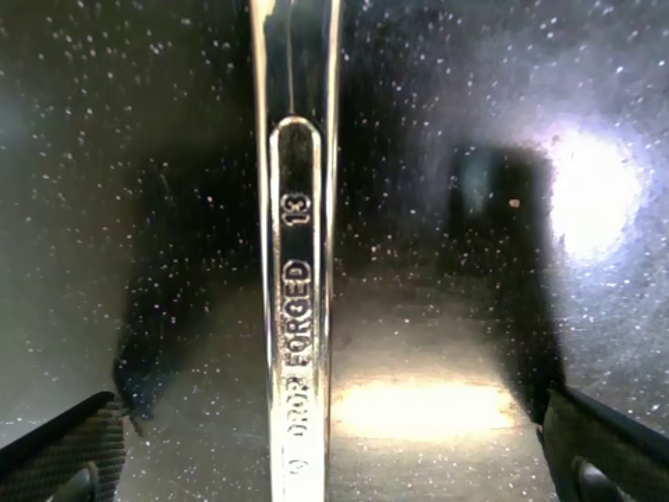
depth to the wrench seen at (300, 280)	8.3 centimetres
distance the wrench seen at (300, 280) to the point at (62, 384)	5.8 centimetres
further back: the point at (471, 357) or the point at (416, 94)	the point at (471, 357)
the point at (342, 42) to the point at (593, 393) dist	8.4 centimetres
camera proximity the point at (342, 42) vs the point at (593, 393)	the point at (342, 42)
